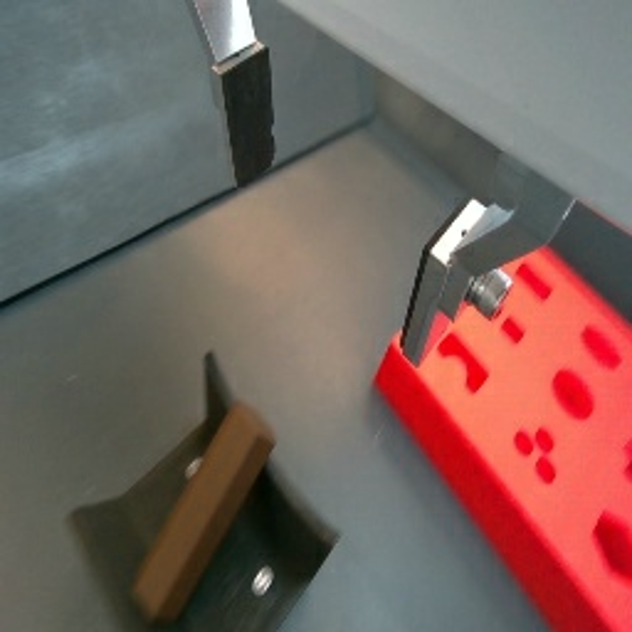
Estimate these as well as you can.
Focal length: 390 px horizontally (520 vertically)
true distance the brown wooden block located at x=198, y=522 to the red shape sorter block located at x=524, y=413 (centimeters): 25.8
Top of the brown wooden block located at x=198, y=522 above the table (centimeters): 8.8
